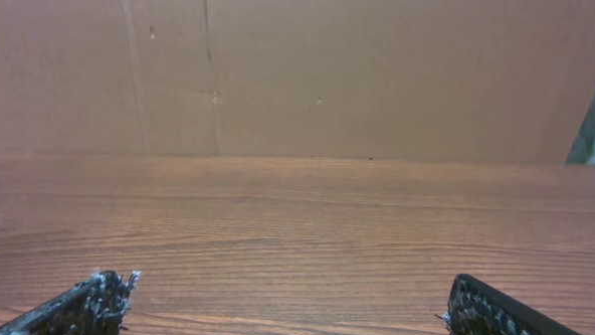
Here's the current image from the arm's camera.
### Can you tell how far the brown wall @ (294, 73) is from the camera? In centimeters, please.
56.8

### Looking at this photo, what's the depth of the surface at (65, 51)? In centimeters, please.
56.8

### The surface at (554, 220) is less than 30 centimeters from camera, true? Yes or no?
No.

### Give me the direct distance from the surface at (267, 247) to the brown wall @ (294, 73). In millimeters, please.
316

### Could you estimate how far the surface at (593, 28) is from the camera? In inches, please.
20.3

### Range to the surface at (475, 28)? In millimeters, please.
524

